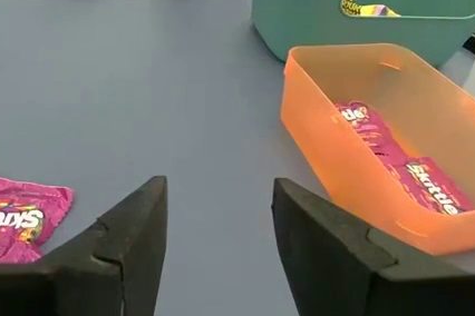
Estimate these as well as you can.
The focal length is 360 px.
Suppose another picture is butted against this photo's right edge. Is the magenta packet at (0, 215) nearer that shared border than the opposite edge?
Answer:
no
To find the magenta packet at (0, 215) in a copy of this photo rotated 180 degrees, should you look on the right or left?
Answer:
right
